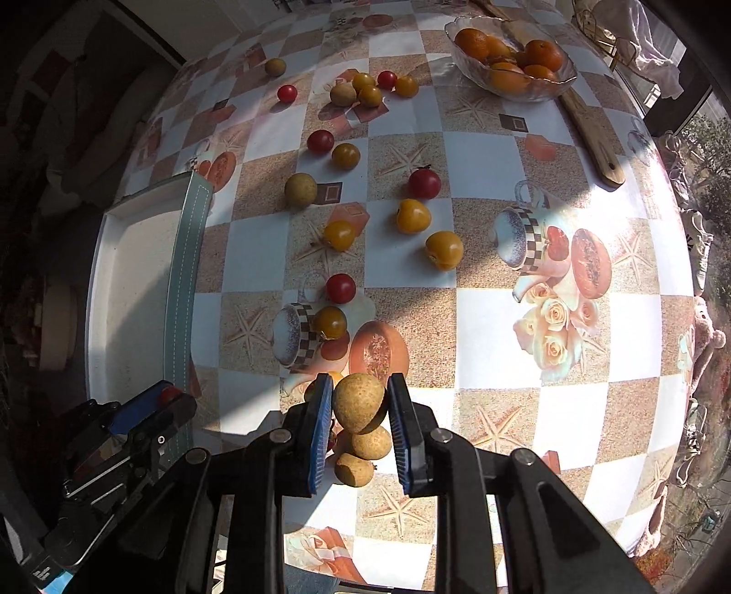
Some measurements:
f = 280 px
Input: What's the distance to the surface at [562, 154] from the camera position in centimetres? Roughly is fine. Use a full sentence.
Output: The camera sees the surface at [562, 154] at a depth of 16 cm.
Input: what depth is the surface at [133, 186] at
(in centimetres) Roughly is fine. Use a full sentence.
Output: The range from the camera to the surface at [133, 186] is 29 cm.
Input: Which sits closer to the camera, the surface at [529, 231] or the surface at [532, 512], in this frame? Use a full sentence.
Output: Between the surface at [529, 231] and the surface at [532, 512], the one more in the foreground is the surface at [532, 512].
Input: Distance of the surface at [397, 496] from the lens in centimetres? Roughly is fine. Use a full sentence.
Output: The surface at [397, 496] has a depth from the camera of 17 cm.
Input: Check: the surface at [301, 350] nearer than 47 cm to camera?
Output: yes
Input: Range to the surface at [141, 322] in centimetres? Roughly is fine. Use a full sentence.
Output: Looking through the camera, the surface at [141, 322] is about 25 cm away.
